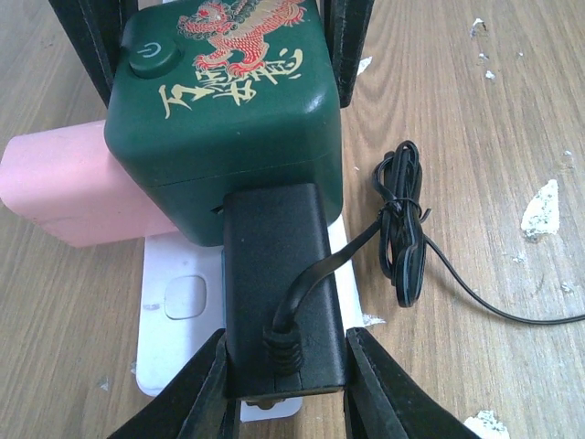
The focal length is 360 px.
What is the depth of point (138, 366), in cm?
12.0
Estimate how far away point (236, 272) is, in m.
0.082
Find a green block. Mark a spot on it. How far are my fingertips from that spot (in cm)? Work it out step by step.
Where the fingertips would meet: at (294, 352), depth ≈ 9.5 cm
Green block: at (224, 105), depth ≈ 8.0 cm
Forward = object depth − fingertip depth = 8.0 − 9.5 = -1.5 cm
Right of the fingertips ≈ -1.6 cm
Down from the fingertips ≈ -6.0 cm
Straight-line distance = √(forward² + right² + down²) = √((-1.5)² + (-1.6)² + (-6.0)²) = 6.4 cm
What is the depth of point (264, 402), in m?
0.071
